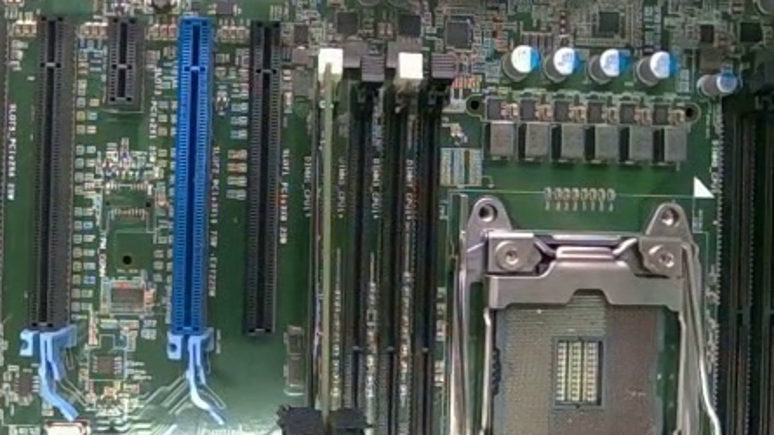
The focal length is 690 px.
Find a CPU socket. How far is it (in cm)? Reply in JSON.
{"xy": [588, 399], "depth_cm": 20.3}
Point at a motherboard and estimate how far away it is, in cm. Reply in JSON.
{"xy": [199, 162], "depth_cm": 19.6}
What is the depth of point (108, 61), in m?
0.20
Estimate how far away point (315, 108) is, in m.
0.20
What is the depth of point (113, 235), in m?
0.20
